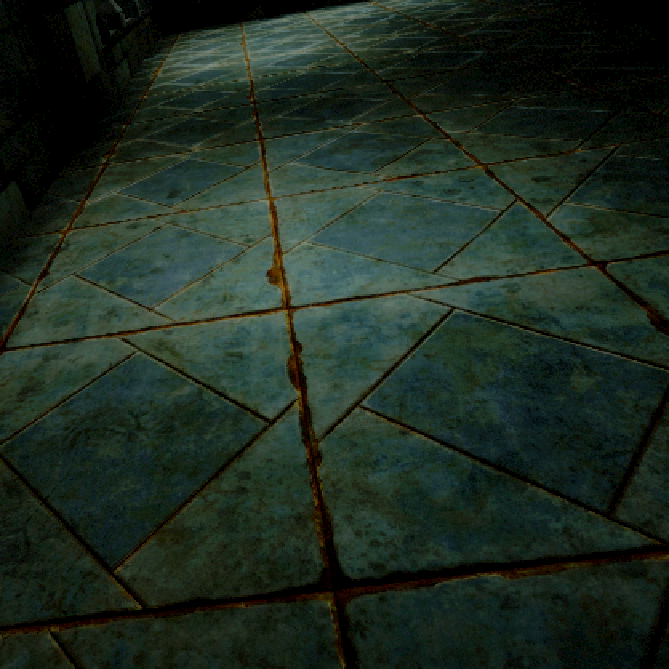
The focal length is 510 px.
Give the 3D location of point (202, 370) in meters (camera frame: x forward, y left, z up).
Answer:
(1.28, 0.34, -0.09)

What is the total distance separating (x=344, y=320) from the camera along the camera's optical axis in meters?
1.43

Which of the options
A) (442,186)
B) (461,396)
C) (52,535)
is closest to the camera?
(52,535)

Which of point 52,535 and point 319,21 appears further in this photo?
point 319,21

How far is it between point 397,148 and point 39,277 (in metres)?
1.69

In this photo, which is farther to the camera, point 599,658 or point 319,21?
point 319,21

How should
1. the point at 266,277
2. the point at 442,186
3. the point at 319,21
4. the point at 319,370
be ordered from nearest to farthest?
1. the point at 319,370
2. the point at 266,277
3. the point at 442,186
4. the point at 319,21

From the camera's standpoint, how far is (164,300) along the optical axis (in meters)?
1.59

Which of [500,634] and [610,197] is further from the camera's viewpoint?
[610,197]

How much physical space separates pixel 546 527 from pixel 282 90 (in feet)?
12.0

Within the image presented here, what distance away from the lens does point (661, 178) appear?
6.69 feet

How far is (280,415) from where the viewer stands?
1134 millimetres

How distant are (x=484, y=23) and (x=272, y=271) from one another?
4490 mm

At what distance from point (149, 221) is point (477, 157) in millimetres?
1403

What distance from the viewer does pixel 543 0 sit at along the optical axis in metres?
5.78

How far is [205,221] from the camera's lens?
2.07 meters

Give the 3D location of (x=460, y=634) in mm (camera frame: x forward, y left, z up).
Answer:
(734, -185, -443)

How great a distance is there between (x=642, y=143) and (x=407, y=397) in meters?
1.80

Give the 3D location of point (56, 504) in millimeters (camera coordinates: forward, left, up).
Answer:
(942, 564, -343)

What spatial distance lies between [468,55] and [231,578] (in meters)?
4.19

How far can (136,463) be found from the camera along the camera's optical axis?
1.03 meters

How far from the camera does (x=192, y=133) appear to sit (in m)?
3.16

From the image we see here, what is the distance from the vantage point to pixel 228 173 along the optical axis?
8.23 ft
